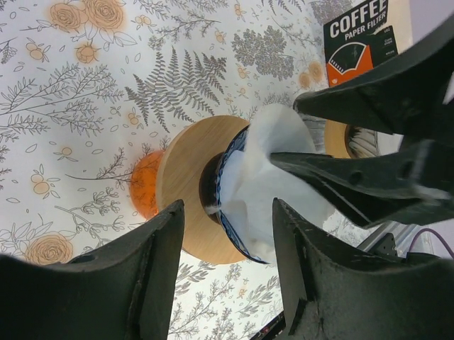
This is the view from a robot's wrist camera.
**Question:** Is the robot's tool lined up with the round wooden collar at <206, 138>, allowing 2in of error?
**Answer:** Yep

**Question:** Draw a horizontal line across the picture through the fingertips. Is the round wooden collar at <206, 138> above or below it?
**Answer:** Above

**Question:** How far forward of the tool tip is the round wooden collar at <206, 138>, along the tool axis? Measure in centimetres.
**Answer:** Approx. 7.4cm

